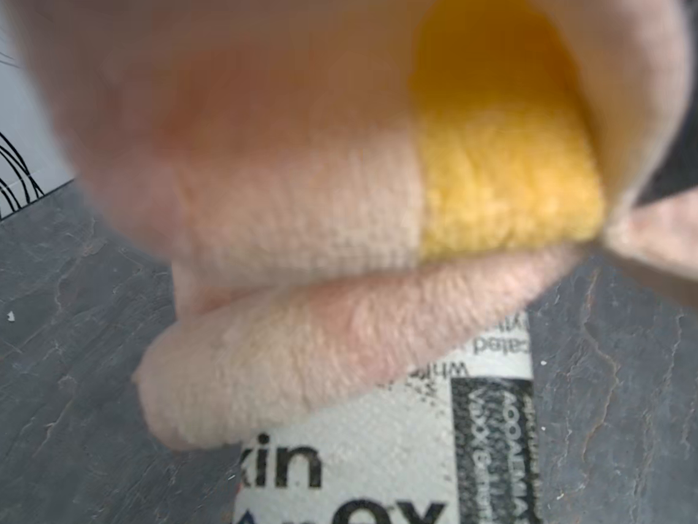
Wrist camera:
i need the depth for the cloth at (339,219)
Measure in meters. about 0.051 m
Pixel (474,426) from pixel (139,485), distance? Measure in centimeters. about 34.2 cm
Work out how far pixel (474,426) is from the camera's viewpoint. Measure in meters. about 0.071 m
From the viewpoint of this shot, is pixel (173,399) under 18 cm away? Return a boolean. true
